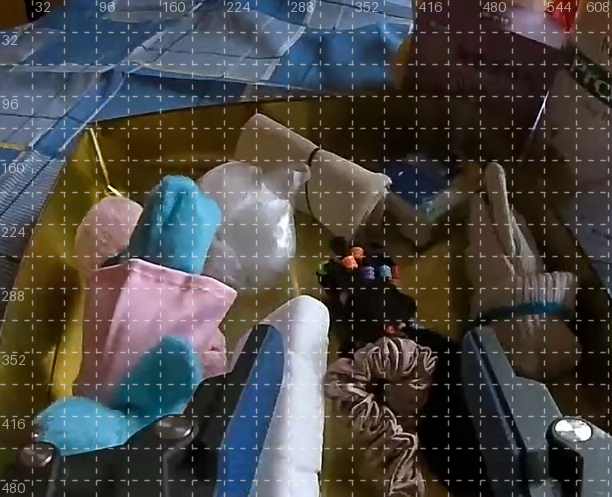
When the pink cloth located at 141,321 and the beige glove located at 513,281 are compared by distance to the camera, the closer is the pink cloth.
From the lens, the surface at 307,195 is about 0.277 m away.
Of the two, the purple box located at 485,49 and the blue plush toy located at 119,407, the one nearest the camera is the blue plush toy.
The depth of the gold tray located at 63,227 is 0.261 m.
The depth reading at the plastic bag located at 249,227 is 0.242 m.
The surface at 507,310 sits 0.207 m from the camera.
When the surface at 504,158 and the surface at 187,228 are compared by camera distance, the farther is the surface at 504,158.
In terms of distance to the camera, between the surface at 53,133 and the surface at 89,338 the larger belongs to the surface at 53,133.
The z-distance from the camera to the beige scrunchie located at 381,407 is 0.178 m.
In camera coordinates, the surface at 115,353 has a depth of 0.161 m.
